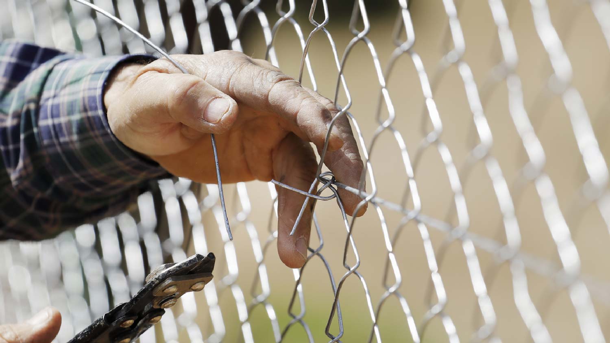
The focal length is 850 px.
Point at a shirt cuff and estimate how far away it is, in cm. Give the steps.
Location: (88, 130)
Edge pixels: (66, 59), (108, 195)
Apparent span = √((108 − 66)² + (195 − 59)²) = 142 px
Real span ≈ 9.0 cm
Distance from the camera = focal length × real span ÷ apparent span = 850 × 9.0 ÷ 142 = 53.9 cm
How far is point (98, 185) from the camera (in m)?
0.564
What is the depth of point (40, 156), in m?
0.566
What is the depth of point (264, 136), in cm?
45.1
